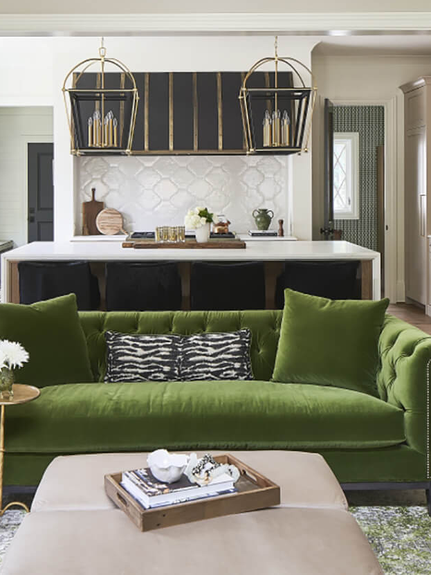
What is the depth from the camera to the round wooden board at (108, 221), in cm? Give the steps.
Edge pixels: (95, 221), (123, 221)
Actual size across the view ≈ 28.5 cm
Apparent size = 123 − 95 = 28 px
Focal length ≈ 770 px
Distance from the camera = focal length × actual size ÷ apparent size = 770 × 28.5 ÷ 28 = 783.8 cm
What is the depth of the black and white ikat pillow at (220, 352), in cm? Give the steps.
Edge pixels: (178, 355), (251, 355)
Actual size across the view ≈ 33.8 cm
Apparent size = 251 − 178 = 73 px
Distance from the camera = focal length × actual size ÷ apparent size = 770 × 33.8 ÷ 73 = 356.5 cm
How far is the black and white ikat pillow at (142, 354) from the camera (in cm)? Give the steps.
Edge pixels: (105, 356), (179, 356)
Actual size across the view ≈ 34.5 cm
Apparent size = 179 − 105 = 74 px
Distance from the camera = focal length × actual size ÷ apparent size = 770 × 34.5 ÷ 74 = 359.0 cm
